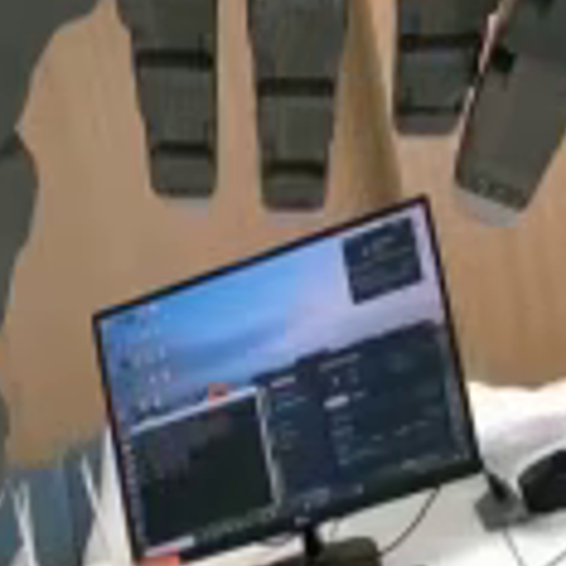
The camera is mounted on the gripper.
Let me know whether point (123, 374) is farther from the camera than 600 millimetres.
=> yes
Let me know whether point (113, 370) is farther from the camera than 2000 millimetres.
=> no
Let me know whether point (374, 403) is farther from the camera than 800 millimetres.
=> yes
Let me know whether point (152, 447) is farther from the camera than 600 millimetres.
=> yes
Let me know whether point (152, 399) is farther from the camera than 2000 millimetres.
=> no
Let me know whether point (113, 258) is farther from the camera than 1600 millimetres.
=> yes
